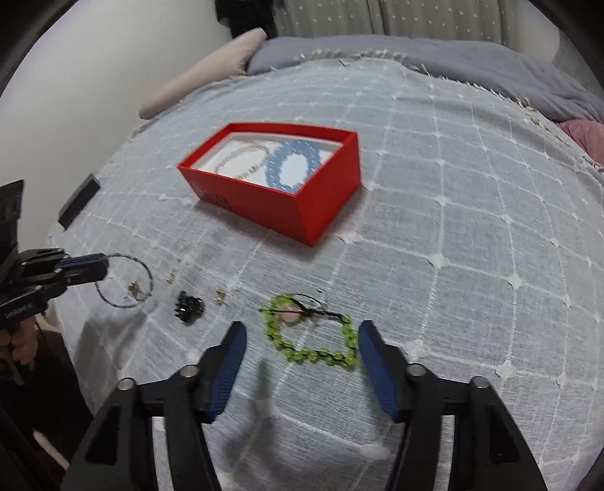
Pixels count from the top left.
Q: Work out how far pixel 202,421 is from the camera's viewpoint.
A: About 6.1cm
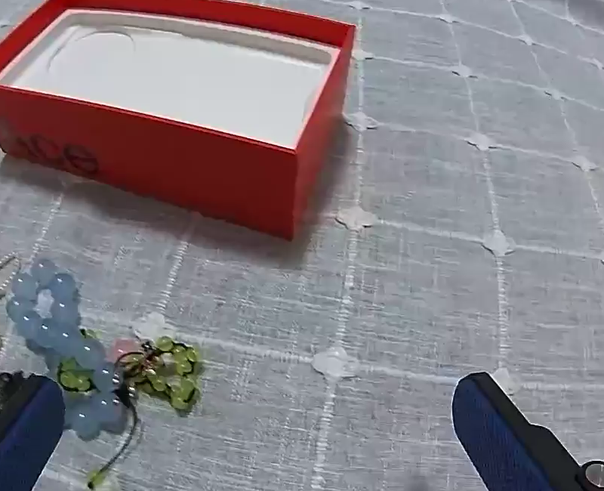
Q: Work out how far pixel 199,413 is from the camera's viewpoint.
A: About 16.4cm
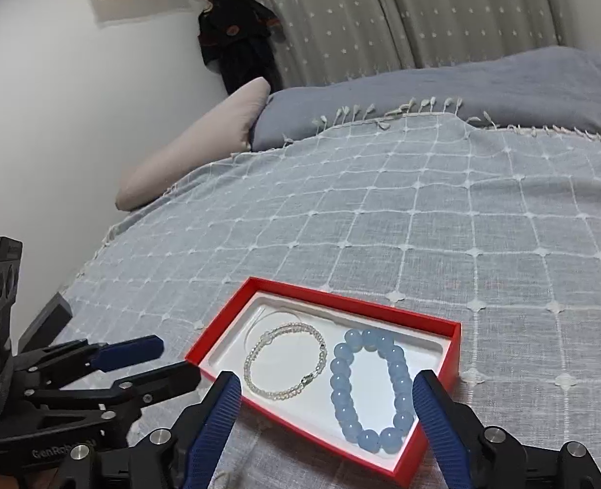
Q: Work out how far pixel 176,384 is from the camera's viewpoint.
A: About 14.7cm
